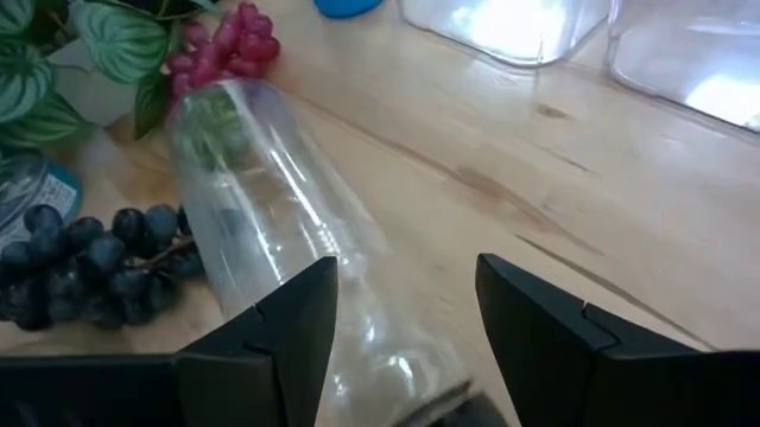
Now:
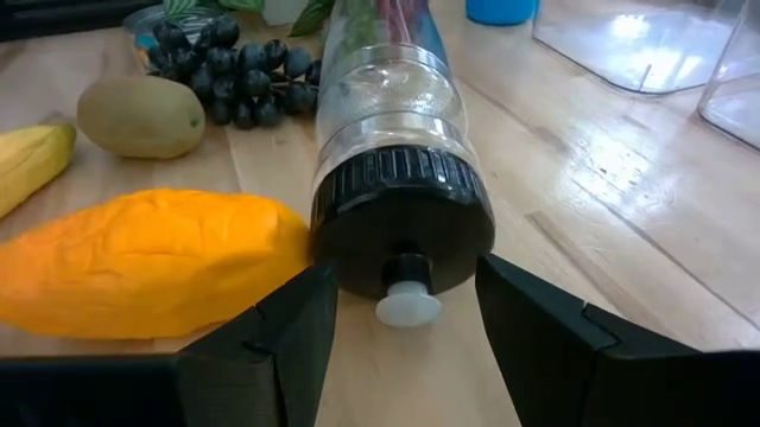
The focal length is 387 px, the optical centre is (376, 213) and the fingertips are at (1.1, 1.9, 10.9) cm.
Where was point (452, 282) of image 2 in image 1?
out of view
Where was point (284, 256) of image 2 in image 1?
out of view
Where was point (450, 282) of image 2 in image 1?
out of view
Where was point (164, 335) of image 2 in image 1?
out of view
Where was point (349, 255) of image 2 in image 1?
out of view
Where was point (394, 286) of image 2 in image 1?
out of view
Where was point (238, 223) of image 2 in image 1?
out of view
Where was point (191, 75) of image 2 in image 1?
[45, 310]
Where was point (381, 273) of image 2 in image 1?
out of view
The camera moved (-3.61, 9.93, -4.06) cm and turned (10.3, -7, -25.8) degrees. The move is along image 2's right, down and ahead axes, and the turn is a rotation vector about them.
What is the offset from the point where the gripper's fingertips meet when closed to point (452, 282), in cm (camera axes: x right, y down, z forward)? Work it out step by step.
Same point in image 1: out of view, so can't triangulate
Depth ~ 14.8 cm
Right of the camera = (x - centre x) * depth / focal length = (452 - 376) * 14.8 / 387 = 2.9 cm
Down from the camera = (y - centre y) * depth / focal length = (282 - 213) * 14.8 / 387 = 2.6 cm
Offset = (right, down, depth) - fingertips = (2.9, 2.6, 14.8) - (1.1, 1.9, 10.9) = (1.8, 0.7, 3.9) cm
Between the fingers? no
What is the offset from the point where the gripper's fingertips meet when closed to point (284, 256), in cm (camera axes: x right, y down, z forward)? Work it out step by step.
Same point in image 1: out of view, so can't triangulate
Depth ~ 13.8 cm
Right of the camera = (x - centre x) * depth / focal length = (284 - 376) * 13.8 / 387 = -3.3 cm
Down from the camera = (y - centre y) * depth / focal length = (256 - 213) * 13.8 / 387 = 1.5 cm
Offset = (right, down, depth) - fingertips = (-3.3, 1.5, 13.8) - (1.1, 1.9, 10.9) = (-4.4, -0.4, 2.9) cm
Between the fingers? no
